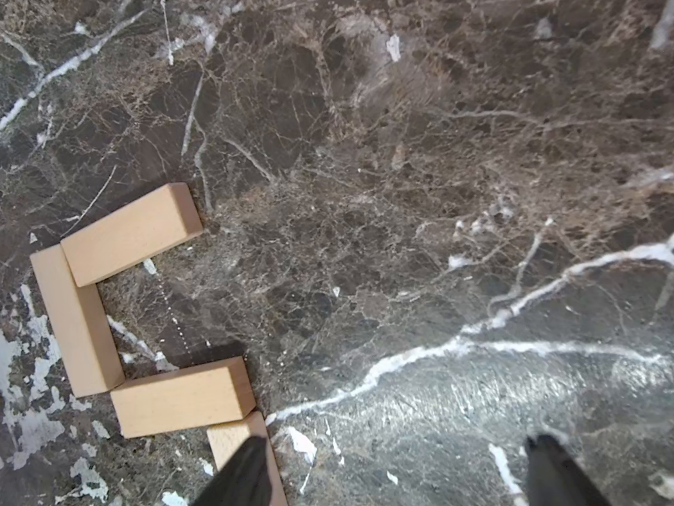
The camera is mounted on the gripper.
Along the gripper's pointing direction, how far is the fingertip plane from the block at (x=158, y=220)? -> 15.0 centimetres
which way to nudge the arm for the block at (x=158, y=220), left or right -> Left
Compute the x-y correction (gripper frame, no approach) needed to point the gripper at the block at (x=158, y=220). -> Left: 13.4 centimetres, then down: 2.2 centimetres
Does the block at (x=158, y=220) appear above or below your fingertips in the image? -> Above
